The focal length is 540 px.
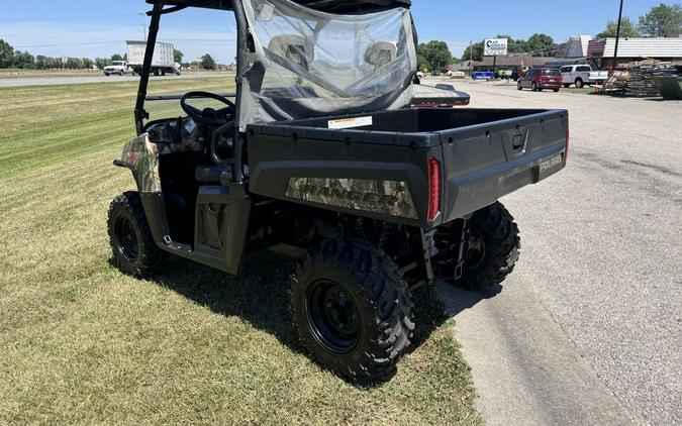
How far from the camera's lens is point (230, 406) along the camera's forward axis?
2.91 m

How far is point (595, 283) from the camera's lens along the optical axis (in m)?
4.44

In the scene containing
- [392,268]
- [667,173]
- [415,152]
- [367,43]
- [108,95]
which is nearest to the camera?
[415,152]

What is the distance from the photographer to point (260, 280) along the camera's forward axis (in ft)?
14.9

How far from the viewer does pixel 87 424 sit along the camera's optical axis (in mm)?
2816

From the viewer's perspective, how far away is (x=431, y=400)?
293cm

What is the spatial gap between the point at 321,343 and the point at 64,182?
24.1 ft

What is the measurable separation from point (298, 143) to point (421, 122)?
2033 millimetres

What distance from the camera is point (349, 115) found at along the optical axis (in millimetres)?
3998

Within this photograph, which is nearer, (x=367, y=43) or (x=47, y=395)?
(x=47, y=395)

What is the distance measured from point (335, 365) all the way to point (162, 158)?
7.20 ft

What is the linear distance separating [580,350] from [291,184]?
2.11 m

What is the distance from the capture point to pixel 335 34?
12.6ft

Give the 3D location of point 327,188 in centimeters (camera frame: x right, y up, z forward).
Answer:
(-7, 13, 285)

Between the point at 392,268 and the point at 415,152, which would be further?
the point at 392,268

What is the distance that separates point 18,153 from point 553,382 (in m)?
13.1

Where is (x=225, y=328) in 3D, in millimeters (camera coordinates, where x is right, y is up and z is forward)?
(-798, -802, 3752)

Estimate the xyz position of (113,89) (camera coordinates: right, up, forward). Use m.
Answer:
(-14.21, 7.74, 33.84)

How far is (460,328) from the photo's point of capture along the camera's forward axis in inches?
148

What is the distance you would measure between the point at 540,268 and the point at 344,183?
2.79 metres

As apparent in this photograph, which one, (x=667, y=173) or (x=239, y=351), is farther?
(x=667, y=173)

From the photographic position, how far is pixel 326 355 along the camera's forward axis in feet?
10.5

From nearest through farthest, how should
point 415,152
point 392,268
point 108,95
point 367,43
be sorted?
point 415,152, point 392,268, point 367,43, point 108,95
